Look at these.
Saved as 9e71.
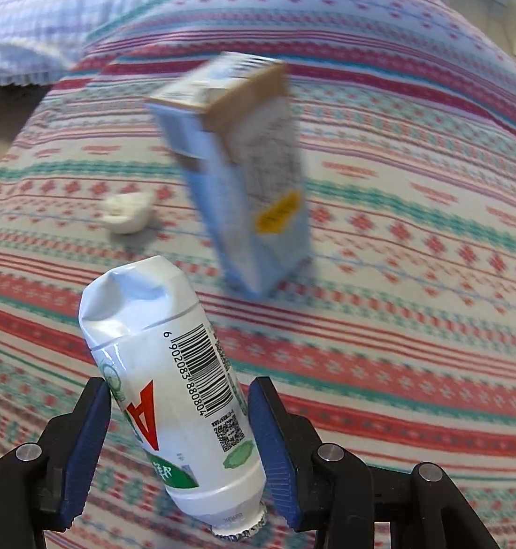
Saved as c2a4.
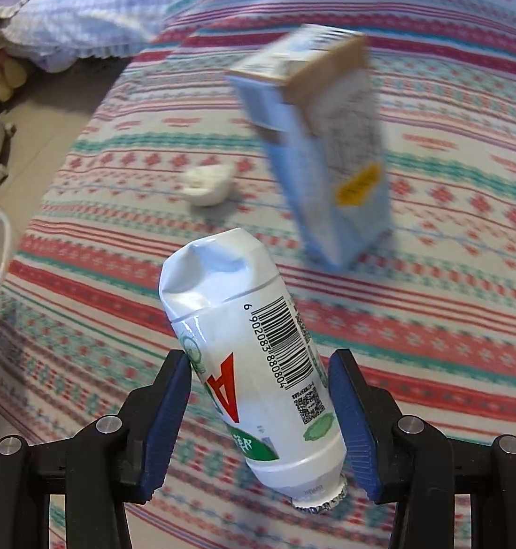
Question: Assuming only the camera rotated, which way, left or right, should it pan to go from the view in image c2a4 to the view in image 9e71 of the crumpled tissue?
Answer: right

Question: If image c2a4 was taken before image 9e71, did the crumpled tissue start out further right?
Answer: yes

